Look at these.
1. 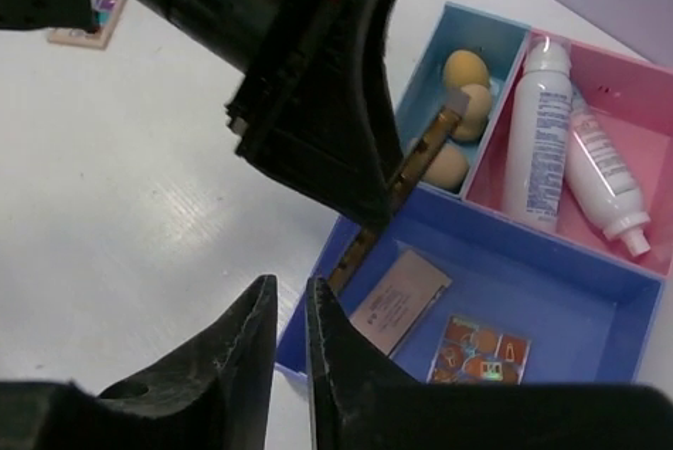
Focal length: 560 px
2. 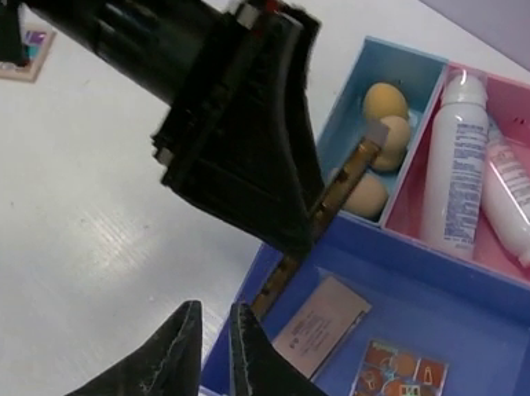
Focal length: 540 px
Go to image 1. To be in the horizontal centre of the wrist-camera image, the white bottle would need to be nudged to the left.
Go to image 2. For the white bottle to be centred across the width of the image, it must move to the left.
